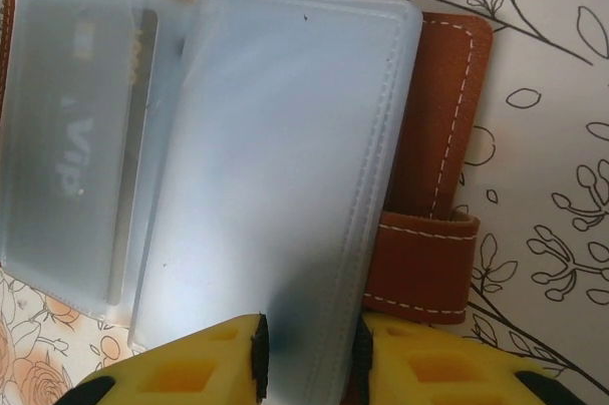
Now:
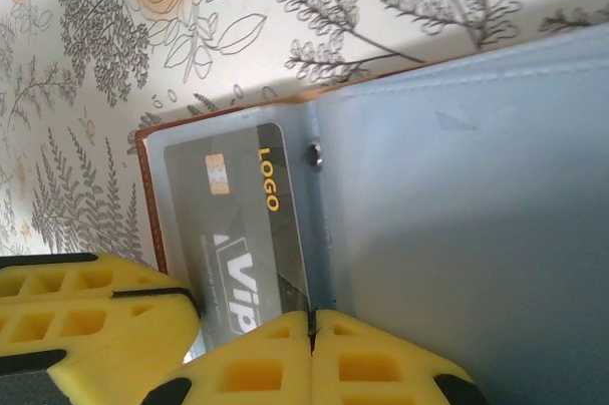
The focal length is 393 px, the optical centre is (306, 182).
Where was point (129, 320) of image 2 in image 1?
out of view
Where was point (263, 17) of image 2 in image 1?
out of view
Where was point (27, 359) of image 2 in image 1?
out of view
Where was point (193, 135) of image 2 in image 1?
[65, 0]
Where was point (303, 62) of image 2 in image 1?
out of view
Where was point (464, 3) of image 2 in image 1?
out of view
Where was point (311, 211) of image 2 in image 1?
[171, 61]
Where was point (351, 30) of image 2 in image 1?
out of view
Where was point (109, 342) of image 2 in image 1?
out of view
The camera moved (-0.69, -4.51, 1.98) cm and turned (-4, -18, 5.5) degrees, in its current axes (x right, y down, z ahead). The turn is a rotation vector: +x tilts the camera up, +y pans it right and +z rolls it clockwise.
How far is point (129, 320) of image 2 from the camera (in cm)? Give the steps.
In image 1: out of view, so can't triangulate
Depth ≈ 10.7 cm
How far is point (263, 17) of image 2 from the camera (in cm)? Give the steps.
In image 1: out of view, so can't triangulate
Depth ≈ 10.3 cm
